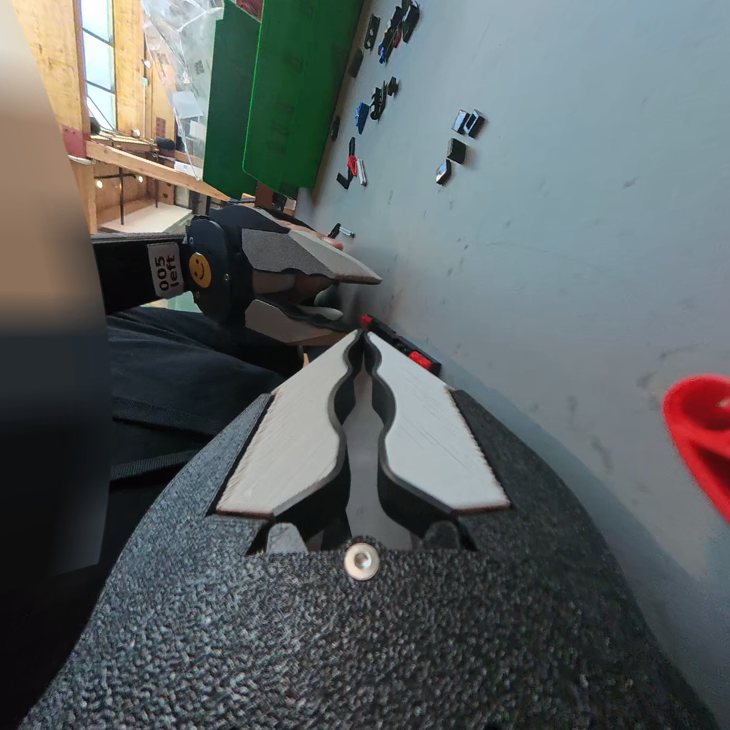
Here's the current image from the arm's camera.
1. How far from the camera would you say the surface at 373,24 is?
The estimated depth of the surface at 373,24 from the camera is 28.7 centimetres.
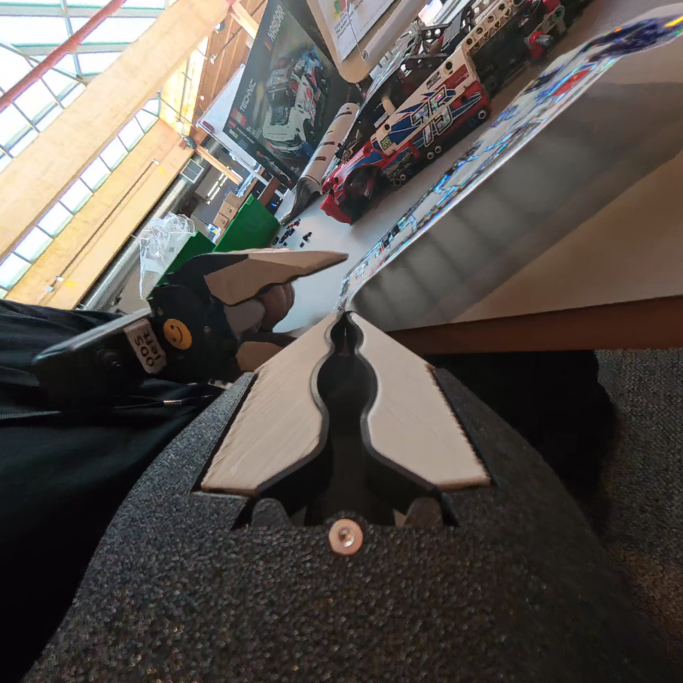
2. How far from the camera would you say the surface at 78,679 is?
The estimated depth of the surface at 78,679 from the camera is 3.8 centimetres.
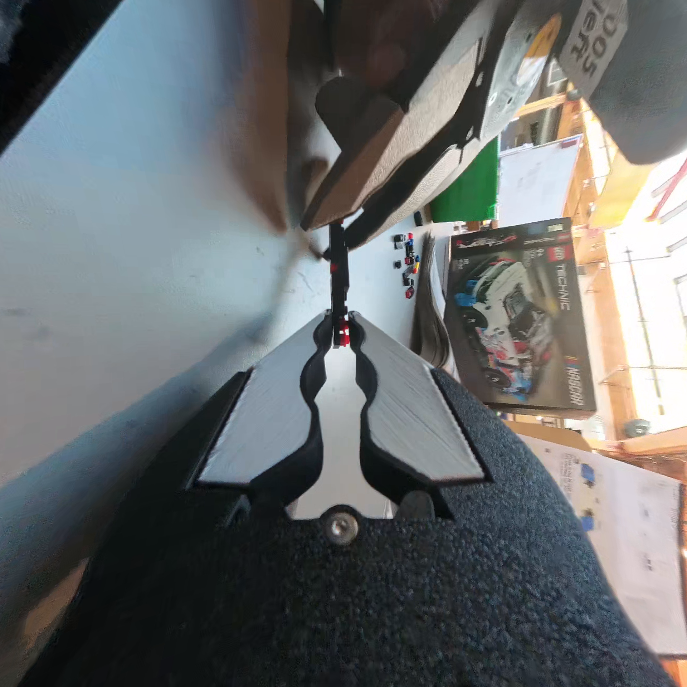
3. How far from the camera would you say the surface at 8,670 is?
The estimated depth of the surface at 8,670 from the camera is 6.1 centimetres.
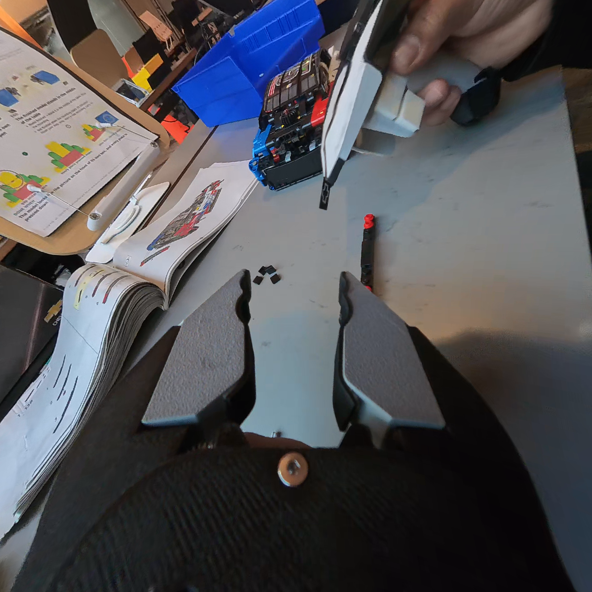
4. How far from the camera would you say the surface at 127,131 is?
The estimated depth of the surface at 127,131 from the camera is 47.2 centimetres.
